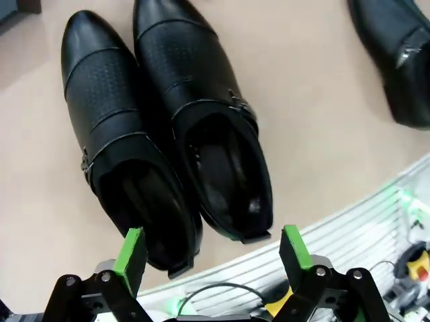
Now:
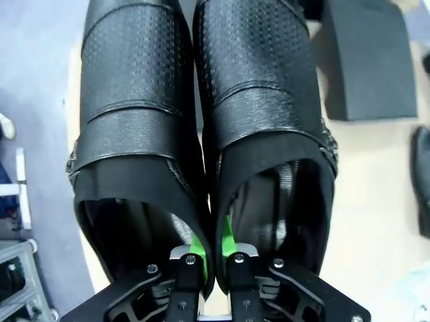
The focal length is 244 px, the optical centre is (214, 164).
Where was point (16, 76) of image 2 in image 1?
out of view
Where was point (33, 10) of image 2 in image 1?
out of view
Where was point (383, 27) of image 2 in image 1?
out of view
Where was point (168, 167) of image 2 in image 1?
moved
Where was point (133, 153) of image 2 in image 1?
moved
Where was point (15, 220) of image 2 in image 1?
out of view
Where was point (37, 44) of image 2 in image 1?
out of view
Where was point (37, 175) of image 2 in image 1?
out of view
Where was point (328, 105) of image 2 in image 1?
out of view
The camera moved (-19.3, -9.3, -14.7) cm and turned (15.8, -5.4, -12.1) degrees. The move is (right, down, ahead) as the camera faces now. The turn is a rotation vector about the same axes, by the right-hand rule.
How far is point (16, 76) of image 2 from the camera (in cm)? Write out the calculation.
Match in image 1: out of view, so can't triangulate
Depth by eye: about 125.6 cm
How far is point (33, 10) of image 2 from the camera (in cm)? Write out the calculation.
Match in image 1: out of view, so can't triangulate
Depth by eye: about 126.4 cm
